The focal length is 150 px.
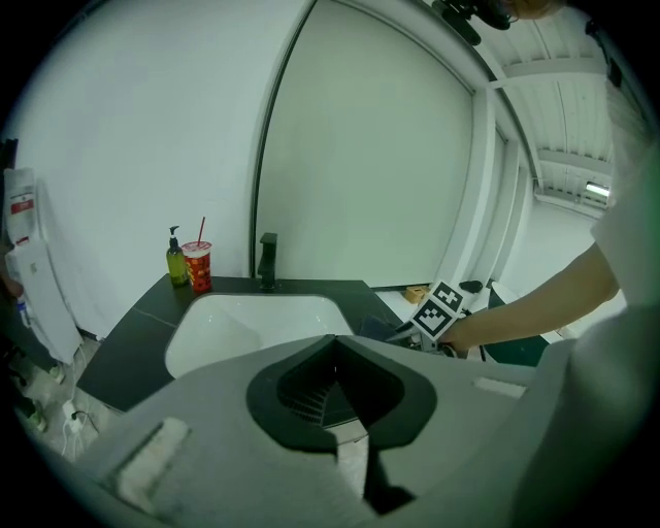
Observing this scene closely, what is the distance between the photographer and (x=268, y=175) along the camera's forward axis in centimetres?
62.0

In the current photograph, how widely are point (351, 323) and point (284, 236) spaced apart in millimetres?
530

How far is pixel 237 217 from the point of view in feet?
1.755

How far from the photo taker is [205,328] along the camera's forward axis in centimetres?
31.8

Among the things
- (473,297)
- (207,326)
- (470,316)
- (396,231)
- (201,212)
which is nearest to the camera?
(470,316)

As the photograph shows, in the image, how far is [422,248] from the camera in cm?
109.6

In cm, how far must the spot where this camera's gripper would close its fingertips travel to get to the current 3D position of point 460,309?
23.3

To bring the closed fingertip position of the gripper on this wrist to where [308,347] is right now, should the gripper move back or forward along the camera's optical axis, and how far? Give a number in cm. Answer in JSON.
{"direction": "back", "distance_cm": 2.0}

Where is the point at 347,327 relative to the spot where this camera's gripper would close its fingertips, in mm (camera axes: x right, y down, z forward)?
(34, 133, 298)

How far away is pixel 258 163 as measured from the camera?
57.6cm

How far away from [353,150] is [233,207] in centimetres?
62.4

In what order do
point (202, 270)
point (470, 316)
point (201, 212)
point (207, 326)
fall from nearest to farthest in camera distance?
point (470, 316)
point (207, 326)
point (202, 270)
point (201, 212)

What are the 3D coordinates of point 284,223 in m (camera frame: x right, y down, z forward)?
(-0.231, -0.179, 0.723)

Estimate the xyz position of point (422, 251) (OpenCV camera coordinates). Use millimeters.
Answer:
(705, -71, 1111)

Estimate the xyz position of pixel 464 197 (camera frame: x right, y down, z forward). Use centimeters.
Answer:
(112.8, -53.4, 102.9)

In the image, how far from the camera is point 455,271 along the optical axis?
113.3 centimetres

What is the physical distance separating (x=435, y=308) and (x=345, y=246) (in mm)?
683

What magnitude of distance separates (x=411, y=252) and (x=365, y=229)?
17.95 inches

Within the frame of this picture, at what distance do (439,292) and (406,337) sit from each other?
127 millimetres

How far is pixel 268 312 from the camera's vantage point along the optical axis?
44.4 cm

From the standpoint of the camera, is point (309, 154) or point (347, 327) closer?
point (347, 327)

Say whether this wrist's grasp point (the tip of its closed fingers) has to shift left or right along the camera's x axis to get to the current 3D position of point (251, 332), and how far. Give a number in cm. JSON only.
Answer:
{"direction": "left", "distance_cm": 23.9}

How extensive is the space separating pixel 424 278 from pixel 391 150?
106.1 cm

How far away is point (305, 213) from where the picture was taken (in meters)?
0.742

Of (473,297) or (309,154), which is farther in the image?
(473,297)

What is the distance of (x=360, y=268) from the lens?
38.48 inches
